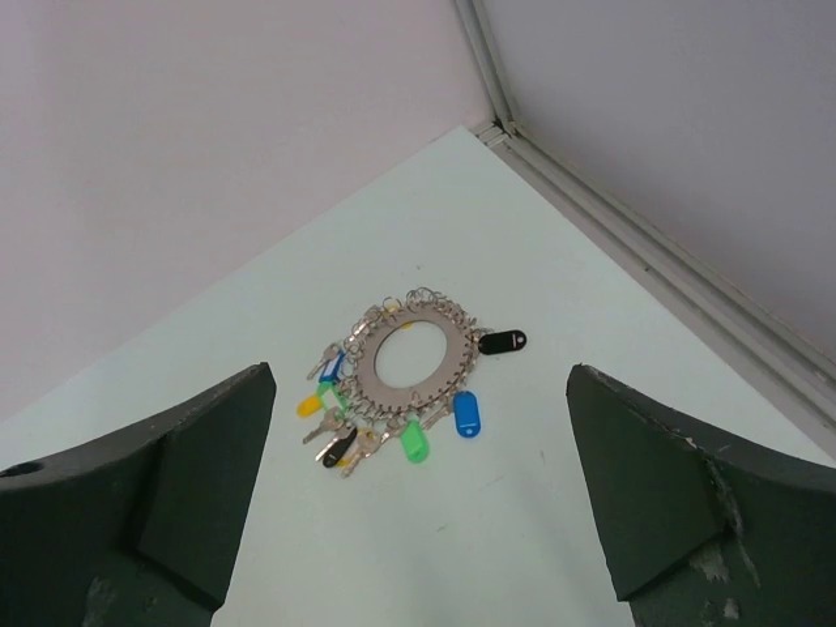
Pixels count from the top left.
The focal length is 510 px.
Approach-axis distance from fingertips to the silver key near (x=332, y=421), please.
Answer: 0.179m
Check whether the blue key near (x=465, y=408) lies right of the TCP.
Answer: yes
Sideways, where's the silver key near (x=332, y=421) compared to the fingertips?
Answer: left: 0.097m
to reach the thin key near (x=367, y=443) do the jaws go right?
Answer: no
Please report the distance between the fingertips and the black tag near (x=510, y=340).
Answer: 0.374m
